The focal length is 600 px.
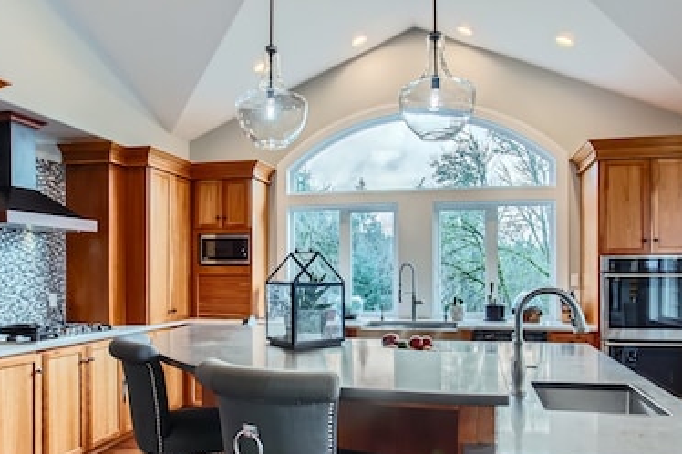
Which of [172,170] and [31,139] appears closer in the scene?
[31,139]

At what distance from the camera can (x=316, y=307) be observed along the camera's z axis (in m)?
2.41

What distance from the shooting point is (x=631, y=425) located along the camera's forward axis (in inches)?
67.3

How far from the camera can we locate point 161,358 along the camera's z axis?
218 centimetres

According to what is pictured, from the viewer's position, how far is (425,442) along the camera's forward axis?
2.02 m

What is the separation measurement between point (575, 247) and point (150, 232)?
149 inches

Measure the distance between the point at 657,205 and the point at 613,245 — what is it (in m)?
0.43

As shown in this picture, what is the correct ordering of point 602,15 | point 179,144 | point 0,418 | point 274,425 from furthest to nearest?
point 179,144, point 602,15, point 0,418, point 274,425

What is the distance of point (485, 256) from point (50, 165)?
12.8 feet

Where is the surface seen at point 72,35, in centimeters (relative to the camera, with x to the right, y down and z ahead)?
(-195, -137, 457)

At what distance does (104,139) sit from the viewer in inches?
194

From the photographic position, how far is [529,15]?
4.75m

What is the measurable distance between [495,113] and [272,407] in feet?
15.6

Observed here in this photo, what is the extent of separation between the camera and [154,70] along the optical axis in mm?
5166

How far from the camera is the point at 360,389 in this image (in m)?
1.59

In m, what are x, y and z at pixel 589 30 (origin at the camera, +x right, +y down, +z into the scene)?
(1.83, -1.43, 4.57)

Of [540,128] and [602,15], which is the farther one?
[540,128]

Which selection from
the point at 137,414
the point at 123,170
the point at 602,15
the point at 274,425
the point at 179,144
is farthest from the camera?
the point at 179,144

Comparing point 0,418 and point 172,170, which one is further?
point 172,170

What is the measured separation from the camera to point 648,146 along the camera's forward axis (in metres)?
4.70

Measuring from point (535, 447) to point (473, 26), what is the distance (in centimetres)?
453

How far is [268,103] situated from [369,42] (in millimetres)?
3356

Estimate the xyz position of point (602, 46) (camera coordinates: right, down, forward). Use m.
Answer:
(2.00, -1.36, 4.72)
